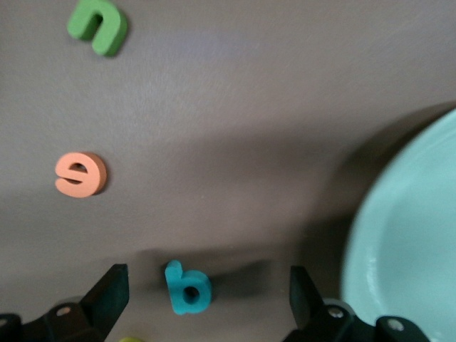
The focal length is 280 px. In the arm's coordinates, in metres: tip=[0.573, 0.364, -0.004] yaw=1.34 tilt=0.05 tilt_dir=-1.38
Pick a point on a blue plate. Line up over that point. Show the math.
Blue plate: at (400, 273)
Where the gripper would land: (212, 269)
Gap right in the image ≈ 0.110 m
Gap up in the image ≈ -0.001 m
Image right, in the arm's axes = (cos(yaw), sin(yaw)) = (cos(1.34), sin(1.34)) = (0.229, 0.973)
Image up, in the arm's axes = (-sin(yaw), cos(yaw)) = (-0.973, 0.229)
Move = gap right × image right + gap up × image up = 0.110 × (0.229, 0.973) + (-0.001) × (-0.973, 0.229) = (0.026, 0.107) m
Target = tip + move = (0.573, 0.364) + (0.026, 0.107) = (0.599, 0.471) m
Length of the move = √(0.026² + 0.107²) = 0.110 m
Lined up before the move (within 0.02 m)? 0.110 ≥ 0.02, so no
